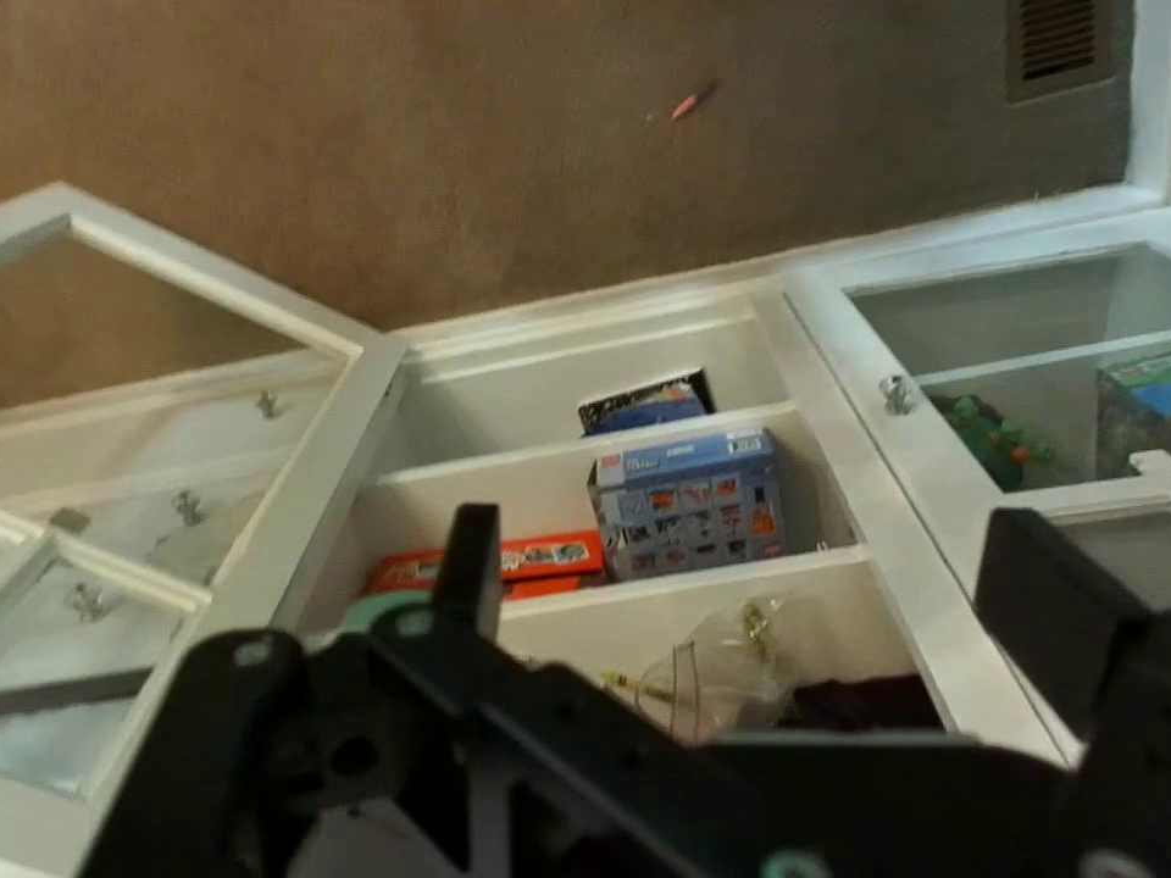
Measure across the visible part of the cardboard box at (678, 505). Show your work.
Physical size ~ 19.4 cm
Endpoints: (598, 519), (777, 489)
Size in the image = sqrt((777 - 598)**2 + (519 - 489)**2) = 181 px
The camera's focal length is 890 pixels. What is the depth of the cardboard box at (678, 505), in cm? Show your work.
Distance = focal length * physical size / size in the image = 890 * 19.4 / 181 = 95.4 cm
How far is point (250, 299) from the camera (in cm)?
117.1
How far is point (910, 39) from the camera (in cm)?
117.5
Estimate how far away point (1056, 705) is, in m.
0.14
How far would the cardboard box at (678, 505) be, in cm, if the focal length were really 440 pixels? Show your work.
Distance = focal length * physical size / size in the image = 440 * 19.4 / 181 = 47.2 cm
